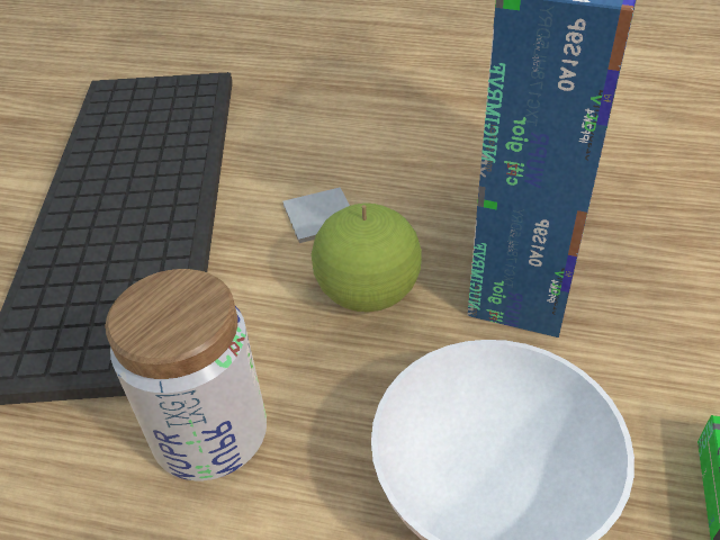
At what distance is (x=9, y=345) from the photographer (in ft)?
1.501

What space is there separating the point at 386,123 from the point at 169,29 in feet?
0.969

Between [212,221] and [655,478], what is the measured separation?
0.344 meters

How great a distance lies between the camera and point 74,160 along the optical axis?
1.950 ft

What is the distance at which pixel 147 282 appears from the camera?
365 mm

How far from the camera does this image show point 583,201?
387 millimetres

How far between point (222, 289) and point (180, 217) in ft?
0.641

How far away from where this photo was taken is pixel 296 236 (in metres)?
0.543

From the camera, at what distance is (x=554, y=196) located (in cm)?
39.1

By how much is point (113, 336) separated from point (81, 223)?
0.741 feet

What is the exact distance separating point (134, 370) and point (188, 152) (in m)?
0.295

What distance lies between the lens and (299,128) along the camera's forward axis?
0.643 metres

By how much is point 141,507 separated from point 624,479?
0.248 metres

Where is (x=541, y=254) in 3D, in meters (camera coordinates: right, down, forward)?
(0.105, -0.009, 0.422)

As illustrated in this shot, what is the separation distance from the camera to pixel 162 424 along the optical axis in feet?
1.187

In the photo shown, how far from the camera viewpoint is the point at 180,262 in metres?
0.504

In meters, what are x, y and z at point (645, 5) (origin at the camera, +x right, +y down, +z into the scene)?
(0.306, -0.284, 0.783)

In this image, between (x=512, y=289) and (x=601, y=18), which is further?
(x=512, y=289)

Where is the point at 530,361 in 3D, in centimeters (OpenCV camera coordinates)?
(9.3, 5.0, 40.1)
